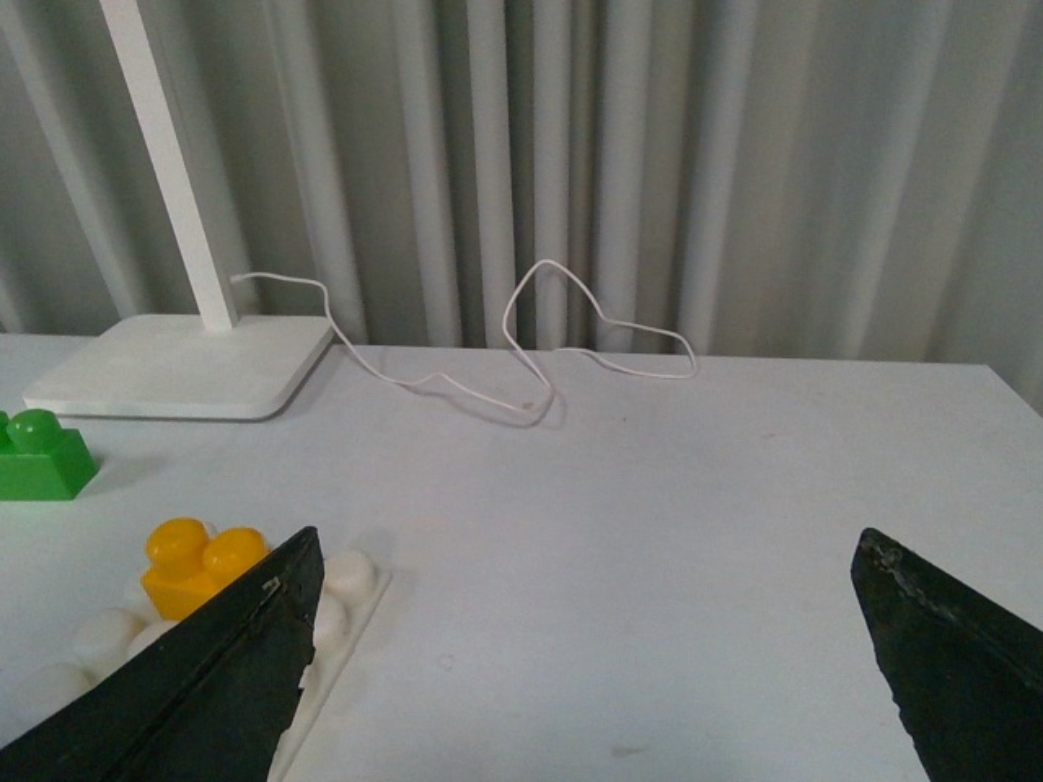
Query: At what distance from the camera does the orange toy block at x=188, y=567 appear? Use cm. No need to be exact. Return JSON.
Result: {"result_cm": 29}
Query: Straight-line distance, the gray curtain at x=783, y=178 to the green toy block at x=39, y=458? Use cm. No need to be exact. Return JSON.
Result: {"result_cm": 57}
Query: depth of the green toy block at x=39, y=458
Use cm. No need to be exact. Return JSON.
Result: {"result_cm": 40}
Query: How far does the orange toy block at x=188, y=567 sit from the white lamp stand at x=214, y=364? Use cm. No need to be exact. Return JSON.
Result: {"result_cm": 28}
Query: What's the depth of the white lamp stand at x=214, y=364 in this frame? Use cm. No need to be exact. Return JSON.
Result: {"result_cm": 53}
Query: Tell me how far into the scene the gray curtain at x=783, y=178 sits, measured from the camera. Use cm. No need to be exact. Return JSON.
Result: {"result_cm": 53}
